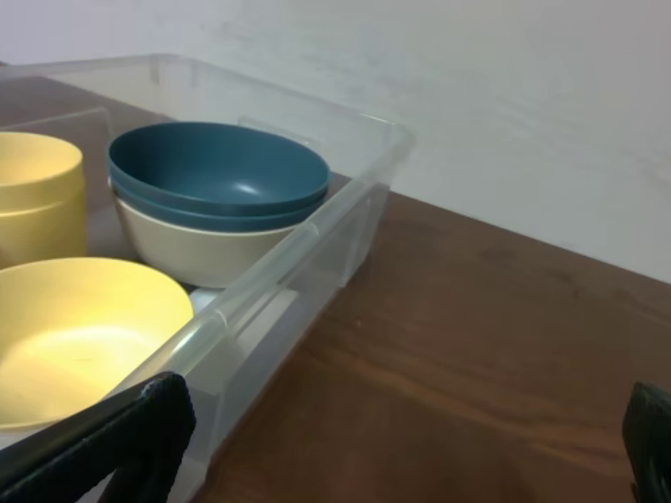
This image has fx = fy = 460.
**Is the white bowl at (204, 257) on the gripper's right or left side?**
Left.

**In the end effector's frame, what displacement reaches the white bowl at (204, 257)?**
5.5in to the left, 2.7in down, 8.5in forward.

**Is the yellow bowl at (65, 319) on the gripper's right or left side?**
Left.

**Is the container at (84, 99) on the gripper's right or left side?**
Left.

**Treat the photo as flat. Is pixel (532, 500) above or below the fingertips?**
Below.

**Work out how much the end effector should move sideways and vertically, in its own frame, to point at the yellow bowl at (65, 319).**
7.7in to the left, 2.9in down.

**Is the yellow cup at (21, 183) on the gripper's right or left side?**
Left.

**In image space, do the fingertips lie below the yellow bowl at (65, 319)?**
Yes.

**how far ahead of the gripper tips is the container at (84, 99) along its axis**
Roughly 12.1in.

